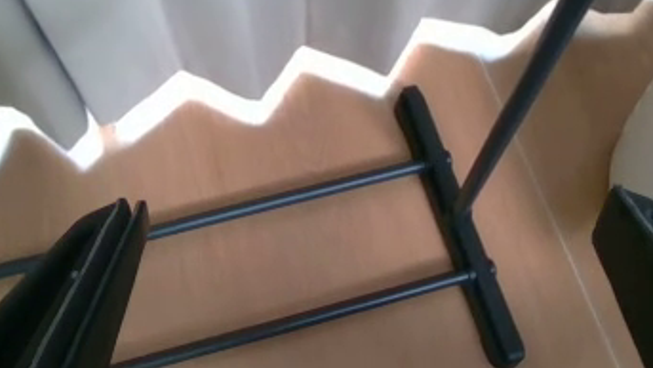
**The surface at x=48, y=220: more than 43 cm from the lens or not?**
Yes.

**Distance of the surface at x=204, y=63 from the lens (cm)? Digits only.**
85.4

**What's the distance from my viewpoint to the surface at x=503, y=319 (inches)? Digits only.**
29.8

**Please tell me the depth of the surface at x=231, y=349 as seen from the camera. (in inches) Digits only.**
29.9

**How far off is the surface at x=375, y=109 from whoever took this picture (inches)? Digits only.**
36.7

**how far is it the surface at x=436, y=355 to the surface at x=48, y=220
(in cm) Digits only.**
54.1

